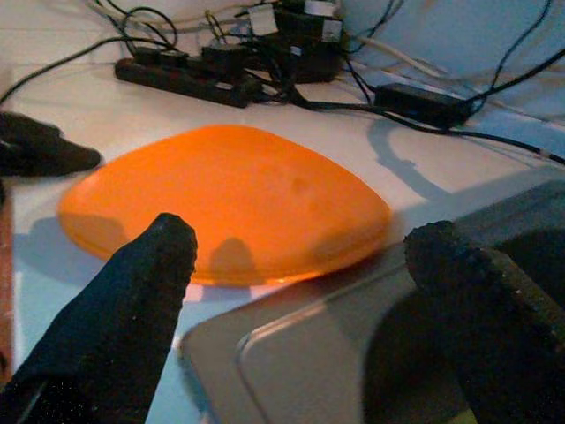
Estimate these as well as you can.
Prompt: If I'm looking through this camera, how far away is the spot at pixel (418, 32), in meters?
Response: 0.527 m

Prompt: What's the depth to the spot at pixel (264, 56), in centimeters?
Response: 58.2 cm

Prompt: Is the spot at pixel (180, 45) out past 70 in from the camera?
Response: no

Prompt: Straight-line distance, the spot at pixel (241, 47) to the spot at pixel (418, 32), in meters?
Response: 0.268 m

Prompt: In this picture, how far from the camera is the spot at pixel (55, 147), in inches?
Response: 11.7 in

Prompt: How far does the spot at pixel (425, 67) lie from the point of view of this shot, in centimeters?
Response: 52.7 cm

